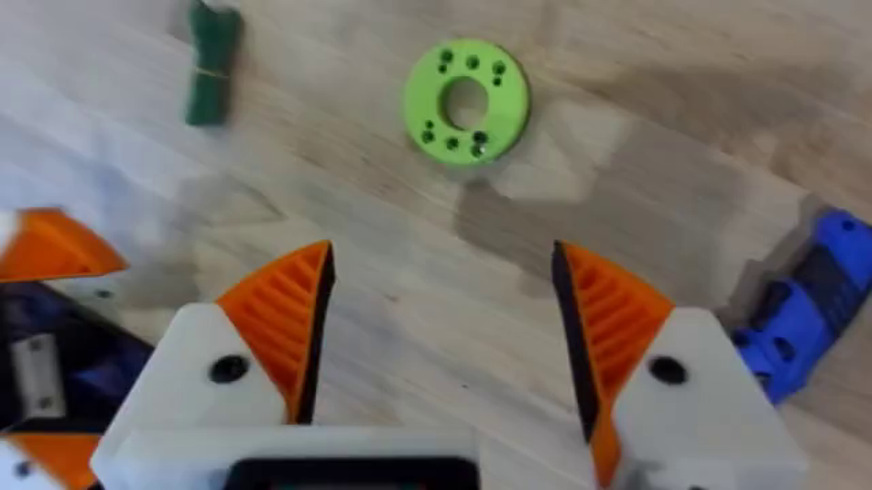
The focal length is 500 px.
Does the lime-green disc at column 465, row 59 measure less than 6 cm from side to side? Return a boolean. false
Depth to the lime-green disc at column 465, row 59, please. Roughly 0.345 m from the viewpoint.
